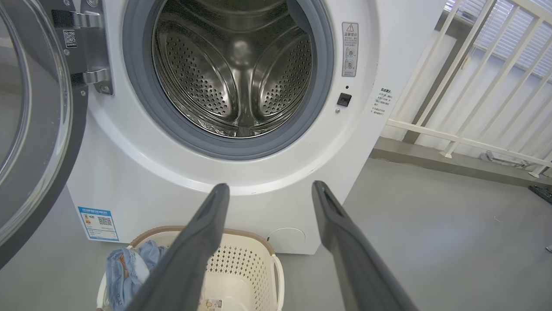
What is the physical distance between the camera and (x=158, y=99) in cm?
34.3

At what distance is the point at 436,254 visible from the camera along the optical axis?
0.734m

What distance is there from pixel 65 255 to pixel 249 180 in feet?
1.446

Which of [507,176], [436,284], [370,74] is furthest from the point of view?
[507,176]

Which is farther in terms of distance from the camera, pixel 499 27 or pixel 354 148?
pixel 499 27

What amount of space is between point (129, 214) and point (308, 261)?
458 mm

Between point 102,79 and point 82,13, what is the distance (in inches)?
3.43

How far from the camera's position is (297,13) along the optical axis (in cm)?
31.0

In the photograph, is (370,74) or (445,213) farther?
(445,213)

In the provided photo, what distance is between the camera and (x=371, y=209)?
866mm

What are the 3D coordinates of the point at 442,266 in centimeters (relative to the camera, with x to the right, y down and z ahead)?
(54.8, 36.7, 69.2)

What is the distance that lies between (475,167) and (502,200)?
9.60 inches

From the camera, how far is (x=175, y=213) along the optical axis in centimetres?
45.6

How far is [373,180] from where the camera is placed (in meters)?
1.069

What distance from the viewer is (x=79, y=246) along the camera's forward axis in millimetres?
477

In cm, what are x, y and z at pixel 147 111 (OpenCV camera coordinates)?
(-21.2, -7.3, 34.9)

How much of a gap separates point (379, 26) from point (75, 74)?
43.0cm

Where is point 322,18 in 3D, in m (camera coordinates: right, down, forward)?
(0.069, -0.202, 0.307)

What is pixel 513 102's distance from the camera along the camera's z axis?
120.9 cm

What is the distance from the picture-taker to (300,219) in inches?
20.07

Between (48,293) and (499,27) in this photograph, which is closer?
(48,293)

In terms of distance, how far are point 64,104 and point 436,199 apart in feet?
4.420

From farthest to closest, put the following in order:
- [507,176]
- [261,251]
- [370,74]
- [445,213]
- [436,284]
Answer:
[507,176]
[445,213]
[436,284]
[261,251]
[370,74]
